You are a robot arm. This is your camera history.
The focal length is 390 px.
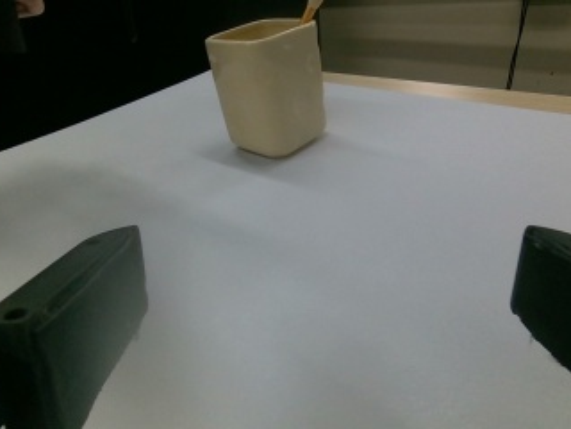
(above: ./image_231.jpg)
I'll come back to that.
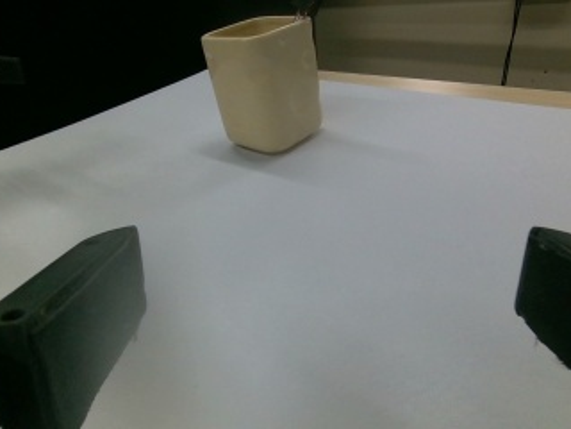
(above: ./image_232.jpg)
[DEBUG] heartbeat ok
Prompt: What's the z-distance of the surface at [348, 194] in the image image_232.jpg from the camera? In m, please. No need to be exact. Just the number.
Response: 0.30

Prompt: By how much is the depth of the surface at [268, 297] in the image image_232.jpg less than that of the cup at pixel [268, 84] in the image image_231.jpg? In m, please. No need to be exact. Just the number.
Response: 0.10

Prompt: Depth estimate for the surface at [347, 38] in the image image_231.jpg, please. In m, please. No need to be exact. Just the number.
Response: 1.61

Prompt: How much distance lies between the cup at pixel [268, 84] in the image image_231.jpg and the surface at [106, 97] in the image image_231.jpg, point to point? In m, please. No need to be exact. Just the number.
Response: 0.61

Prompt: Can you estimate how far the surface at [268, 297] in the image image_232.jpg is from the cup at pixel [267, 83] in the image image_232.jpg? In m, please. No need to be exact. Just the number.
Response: 0.19

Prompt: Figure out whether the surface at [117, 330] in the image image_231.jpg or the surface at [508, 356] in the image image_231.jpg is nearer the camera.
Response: surface at [117, 330] in the image image_231.jpg

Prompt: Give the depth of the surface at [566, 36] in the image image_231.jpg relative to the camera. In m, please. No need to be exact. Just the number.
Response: 1.15

